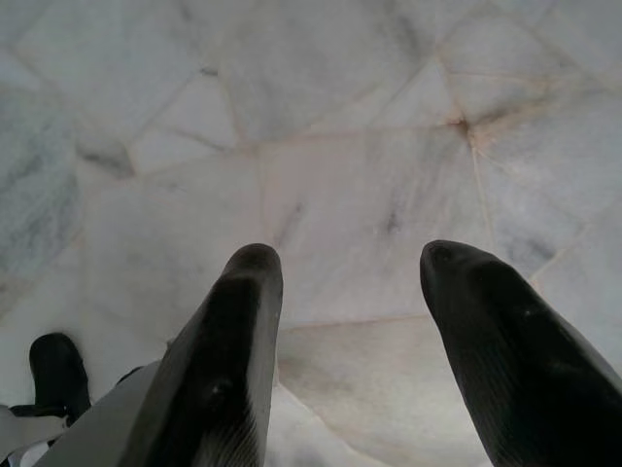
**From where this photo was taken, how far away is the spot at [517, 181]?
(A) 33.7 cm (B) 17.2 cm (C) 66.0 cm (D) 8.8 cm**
C

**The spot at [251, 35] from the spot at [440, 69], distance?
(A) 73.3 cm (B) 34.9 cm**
B

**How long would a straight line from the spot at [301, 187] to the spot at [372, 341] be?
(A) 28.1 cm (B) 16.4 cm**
A

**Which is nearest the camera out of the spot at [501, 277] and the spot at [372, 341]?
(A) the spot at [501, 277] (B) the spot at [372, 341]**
A

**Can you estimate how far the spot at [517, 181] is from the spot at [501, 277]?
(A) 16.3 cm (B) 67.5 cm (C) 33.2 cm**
B

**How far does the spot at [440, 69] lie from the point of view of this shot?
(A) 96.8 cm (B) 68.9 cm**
B

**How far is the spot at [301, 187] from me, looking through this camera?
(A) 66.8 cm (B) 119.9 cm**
A

